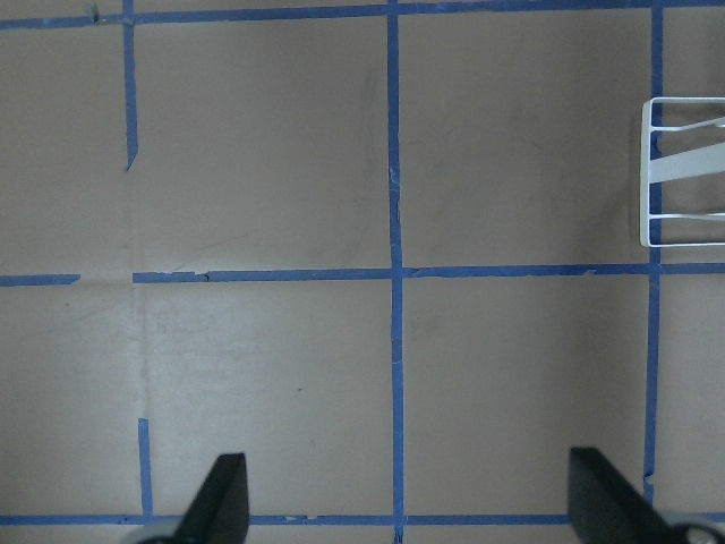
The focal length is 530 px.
> Need depth of point <188, 290> from the camera. Measure in inches.
Approx. 19.7in
> I'm wondering how far point <264, 280> is from point <404, 517>. Measure in inches.
Approx. 10.5in
> camera to point <509, 130> distance pls
Measure in inches.
Approx. 18.9in
